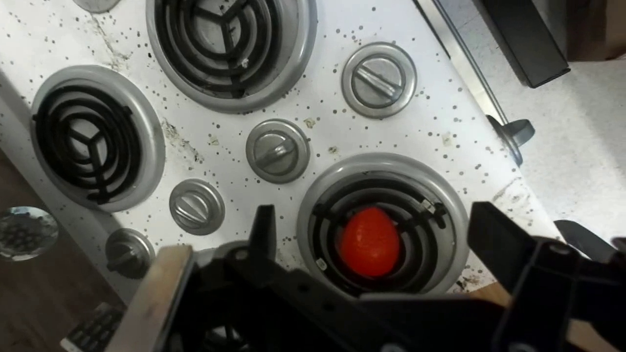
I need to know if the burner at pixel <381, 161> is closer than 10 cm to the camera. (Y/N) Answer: N
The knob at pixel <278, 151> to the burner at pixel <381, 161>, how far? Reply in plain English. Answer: Somewhere around 8 cm.
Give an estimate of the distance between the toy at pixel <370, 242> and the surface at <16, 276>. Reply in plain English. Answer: Approximately 32 cm.
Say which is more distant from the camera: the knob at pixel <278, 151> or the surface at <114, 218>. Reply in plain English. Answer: The surface at <114, 218>, by depth.
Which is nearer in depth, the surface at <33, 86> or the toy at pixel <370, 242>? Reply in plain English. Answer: The toy at pixel <370, 242>, I think.
